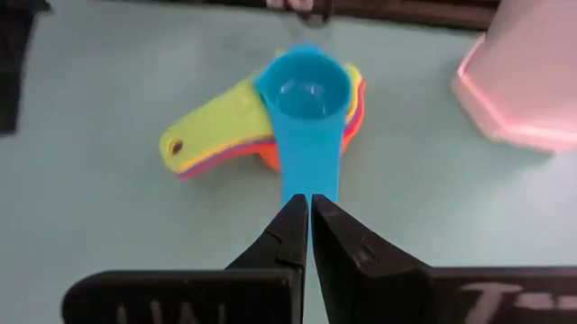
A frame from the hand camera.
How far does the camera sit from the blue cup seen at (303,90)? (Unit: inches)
8.1 in
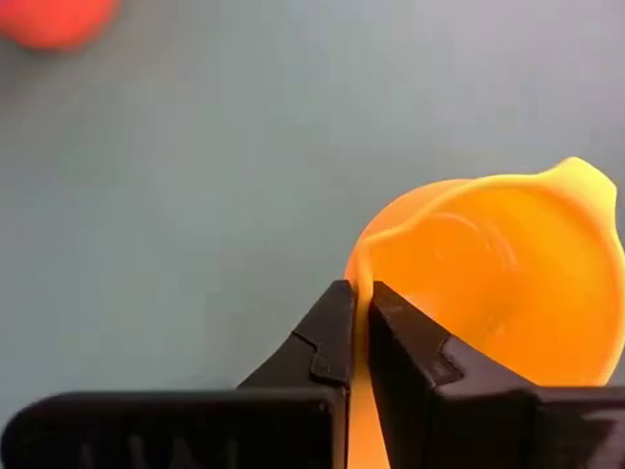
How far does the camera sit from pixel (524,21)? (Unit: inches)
9.7 in
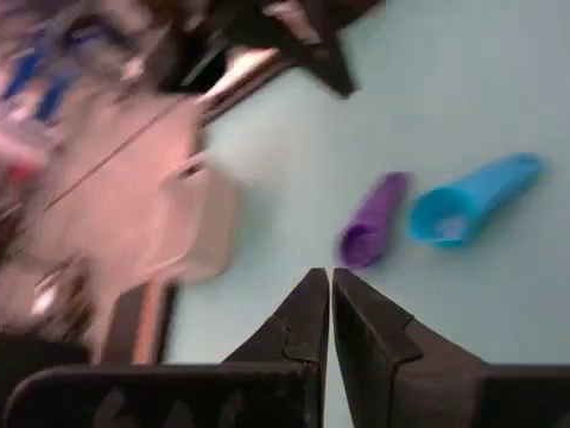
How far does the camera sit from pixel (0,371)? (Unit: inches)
71.1 in
